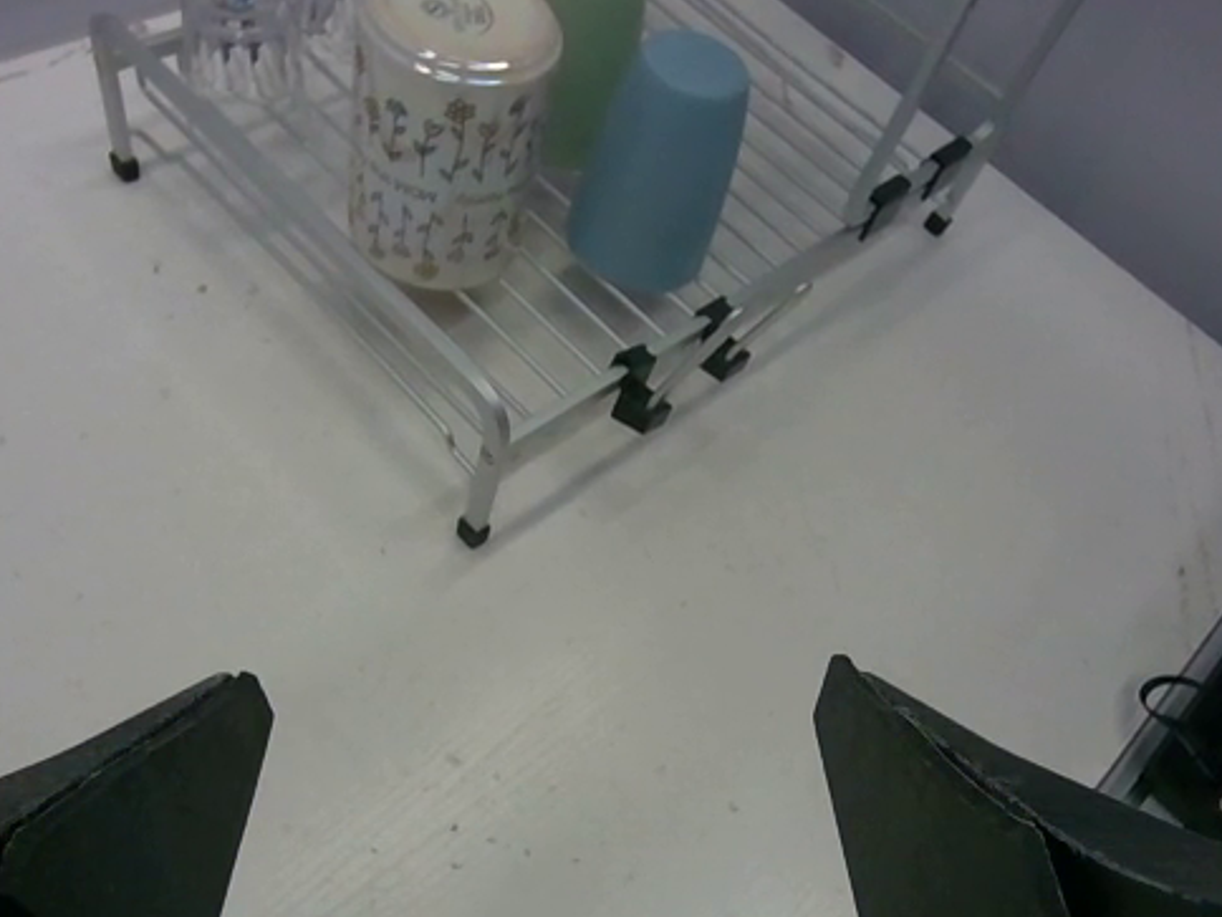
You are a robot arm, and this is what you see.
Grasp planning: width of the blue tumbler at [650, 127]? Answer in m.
0.067

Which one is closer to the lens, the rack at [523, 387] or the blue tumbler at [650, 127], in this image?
blue tumbler

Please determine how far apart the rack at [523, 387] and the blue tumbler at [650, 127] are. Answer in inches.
5.7

